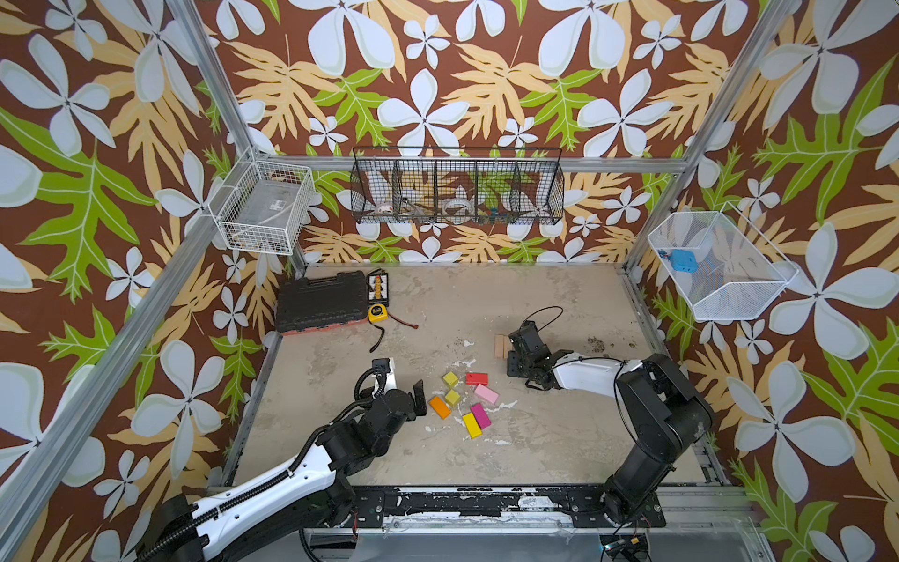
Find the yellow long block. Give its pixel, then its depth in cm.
(472, 425), 87.1 cm
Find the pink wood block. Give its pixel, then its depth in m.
(482, 390), 0.922 m
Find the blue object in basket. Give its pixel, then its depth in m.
(681, 259), 0.876 m
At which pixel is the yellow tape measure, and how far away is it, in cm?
(378, 312), 106.7 cm
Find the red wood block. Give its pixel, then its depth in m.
(470, 379), 0.941 m
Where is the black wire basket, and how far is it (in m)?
(411, 186), 1.009 m
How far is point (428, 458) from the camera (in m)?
0.830
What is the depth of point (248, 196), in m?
0.893
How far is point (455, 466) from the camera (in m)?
0.815
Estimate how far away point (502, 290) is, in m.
1.172
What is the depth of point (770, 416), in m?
0.707
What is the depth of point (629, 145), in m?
0.930
